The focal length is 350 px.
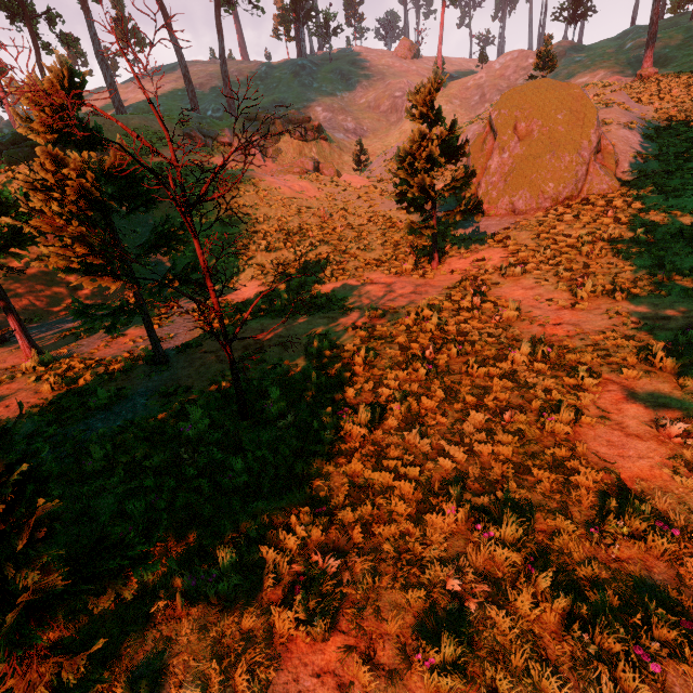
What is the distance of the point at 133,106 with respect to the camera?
45.3 metres

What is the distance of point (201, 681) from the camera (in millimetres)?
3213

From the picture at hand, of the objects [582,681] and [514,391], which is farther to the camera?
[514,391]

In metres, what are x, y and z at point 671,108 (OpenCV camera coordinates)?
(17.43, -12.73, 18.56)

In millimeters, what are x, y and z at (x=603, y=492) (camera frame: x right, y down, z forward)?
(3351, 1898, 4516)

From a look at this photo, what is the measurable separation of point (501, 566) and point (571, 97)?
57.7 feet

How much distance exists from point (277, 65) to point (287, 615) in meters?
74.7

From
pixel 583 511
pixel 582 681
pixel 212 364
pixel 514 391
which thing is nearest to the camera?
pixel 582 681

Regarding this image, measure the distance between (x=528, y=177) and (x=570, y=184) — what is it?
1528 mm

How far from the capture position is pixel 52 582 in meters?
2.13

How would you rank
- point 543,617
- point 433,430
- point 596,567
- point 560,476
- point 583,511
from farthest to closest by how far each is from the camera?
point 433,430, point 560,476, point 583,511, point 596,567, point 543,617

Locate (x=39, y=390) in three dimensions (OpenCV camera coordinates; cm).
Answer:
(-745, 106, 841)

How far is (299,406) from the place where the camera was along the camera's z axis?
21.2ft

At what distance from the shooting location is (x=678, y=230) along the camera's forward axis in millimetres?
10234

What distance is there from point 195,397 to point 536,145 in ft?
52.1

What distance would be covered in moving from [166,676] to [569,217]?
15892 mm

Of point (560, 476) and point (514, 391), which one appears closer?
point (560, 476)

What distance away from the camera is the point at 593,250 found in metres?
10.7

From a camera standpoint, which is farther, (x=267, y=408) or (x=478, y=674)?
(x=267, y=408)

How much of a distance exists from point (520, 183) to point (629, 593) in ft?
48.1

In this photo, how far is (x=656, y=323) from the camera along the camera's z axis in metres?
7.36

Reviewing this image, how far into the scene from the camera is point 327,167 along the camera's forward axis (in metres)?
33.0

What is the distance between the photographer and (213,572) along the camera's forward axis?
388 cm
